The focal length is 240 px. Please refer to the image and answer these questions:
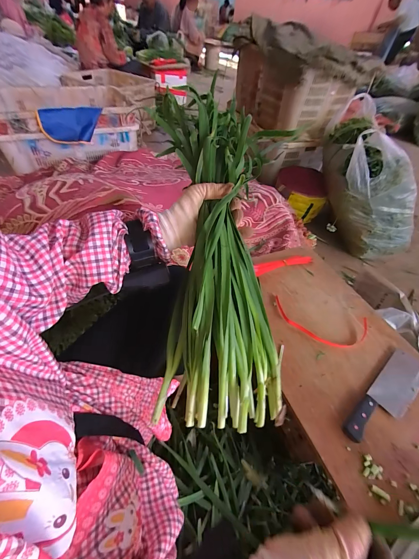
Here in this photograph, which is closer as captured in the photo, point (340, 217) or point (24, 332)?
point (24, 332)

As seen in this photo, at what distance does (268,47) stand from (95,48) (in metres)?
1.58

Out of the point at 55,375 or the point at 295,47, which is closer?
the point at 55,375

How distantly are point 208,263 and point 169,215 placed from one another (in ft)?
0.34

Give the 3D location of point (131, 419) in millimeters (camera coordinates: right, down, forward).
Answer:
(-130, 232, 401)

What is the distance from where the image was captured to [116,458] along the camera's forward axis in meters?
0.30

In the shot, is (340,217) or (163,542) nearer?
(163,542)

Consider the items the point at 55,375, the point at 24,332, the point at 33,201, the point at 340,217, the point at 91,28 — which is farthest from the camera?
the point at 91,28

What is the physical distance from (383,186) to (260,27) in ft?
3.34

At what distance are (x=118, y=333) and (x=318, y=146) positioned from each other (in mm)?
1529

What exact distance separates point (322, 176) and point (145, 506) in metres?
1.49

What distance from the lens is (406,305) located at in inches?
32.07

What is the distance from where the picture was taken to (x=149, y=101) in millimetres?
1887

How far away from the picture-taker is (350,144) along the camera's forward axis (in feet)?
3.66

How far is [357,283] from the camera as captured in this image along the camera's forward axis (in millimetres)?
986

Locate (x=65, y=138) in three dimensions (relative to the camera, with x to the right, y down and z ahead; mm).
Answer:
(-653, -638, 1096)

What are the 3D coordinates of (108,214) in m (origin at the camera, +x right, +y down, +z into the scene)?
(-0.135, -0.086, 0.323)

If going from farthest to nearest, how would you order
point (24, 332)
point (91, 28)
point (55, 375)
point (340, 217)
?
point (91, 28) > point (340, 217) > point (55, 375) > point (24, 332)

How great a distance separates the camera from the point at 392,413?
47.7 cm

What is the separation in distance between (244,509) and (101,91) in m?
1.87

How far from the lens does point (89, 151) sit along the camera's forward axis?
1.20 meters

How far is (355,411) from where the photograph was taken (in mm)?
477

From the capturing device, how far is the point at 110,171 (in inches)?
43.69
